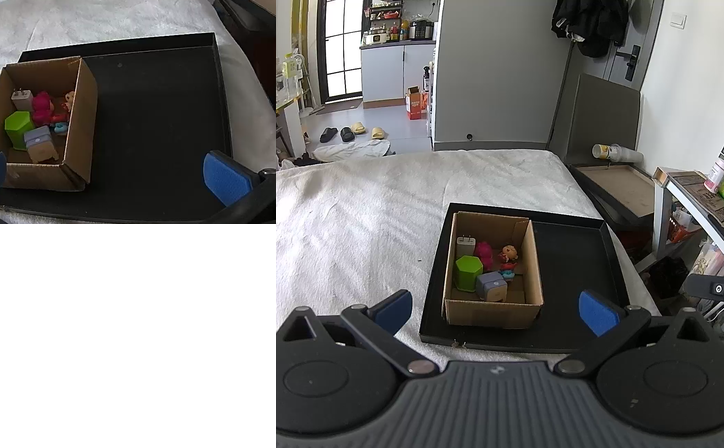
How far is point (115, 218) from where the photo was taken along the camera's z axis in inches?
16.68

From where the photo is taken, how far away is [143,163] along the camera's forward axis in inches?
18.63

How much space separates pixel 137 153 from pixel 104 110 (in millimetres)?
108

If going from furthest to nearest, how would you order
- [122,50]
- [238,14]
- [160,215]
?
1. [238,14]
2. [122,50]
3. [160,215]

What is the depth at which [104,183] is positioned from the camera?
0.46 metres

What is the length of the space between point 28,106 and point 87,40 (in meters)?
0.24

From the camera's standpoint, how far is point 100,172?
18.65 inches

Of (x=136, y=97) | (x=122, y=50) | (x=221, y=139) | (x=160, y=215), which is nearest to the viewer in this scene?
(x=160, y=215)

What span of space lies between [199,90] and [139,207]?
0.763 feet

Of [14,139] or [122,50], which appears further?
[122,50]

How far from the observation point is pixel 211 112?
50.9cm

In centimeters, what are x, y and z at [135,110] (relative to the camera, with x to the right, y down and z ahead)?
(-0.5, -0.2, 53.5)

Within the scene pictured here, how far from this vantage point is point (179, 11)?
0.67 meters

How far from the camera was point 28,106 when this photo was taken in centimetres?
52.3

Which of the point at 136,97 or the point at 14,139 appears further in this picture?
the point at 136,97

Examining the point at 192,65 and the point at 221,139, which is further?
the point at 192,65

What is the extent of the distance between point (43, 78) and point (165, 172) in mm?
273

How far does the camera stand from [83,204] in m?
0.44

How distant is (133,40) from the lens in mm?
593

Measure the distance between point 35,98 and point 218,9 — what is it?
550 mm

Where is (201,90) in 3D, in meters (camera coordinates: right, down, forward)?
(0.114, -0.036, 0.536)

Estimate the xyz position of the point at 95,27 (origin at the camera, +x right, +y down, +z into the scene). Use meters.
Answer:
(-0.100, -0.202, 0.706)

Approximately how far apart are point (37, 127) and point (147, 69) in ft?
0.77
